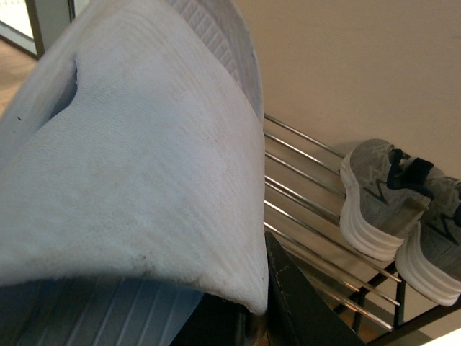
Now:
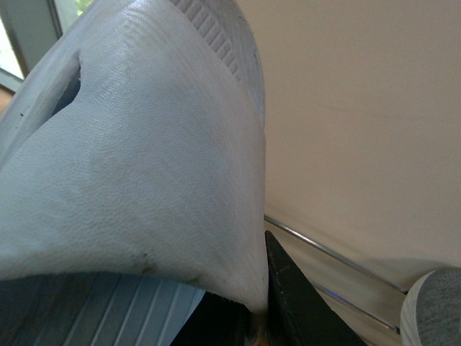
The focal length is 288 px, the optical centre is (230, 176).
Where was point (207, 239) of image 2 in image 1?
moved
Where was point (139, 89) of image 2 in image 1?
moved
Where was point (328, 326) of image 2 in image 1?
on the gripper
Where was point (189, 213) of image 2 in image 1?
moved
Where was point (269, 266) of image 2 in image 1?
on the gripper
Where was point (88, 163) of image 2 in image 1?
moved
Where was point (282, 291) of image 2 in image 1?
on the gripper
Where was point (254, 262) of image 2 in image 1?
on the gripper
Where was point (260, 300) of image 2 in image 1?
on the gripper
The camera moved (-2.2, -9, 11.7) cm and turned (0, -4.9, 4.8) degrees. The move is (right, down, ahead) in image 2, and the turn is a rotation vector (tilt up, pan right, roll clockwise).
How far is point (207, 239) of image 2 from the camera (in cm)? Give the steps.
Same point in image 1: it moved, so can't triangulate
Depth ≈ 6.3 cm
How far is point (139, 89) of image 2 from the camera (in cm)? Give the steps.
Same point in image 1: it moved, so can't triangulate
Depth ≈ 6.7 cm
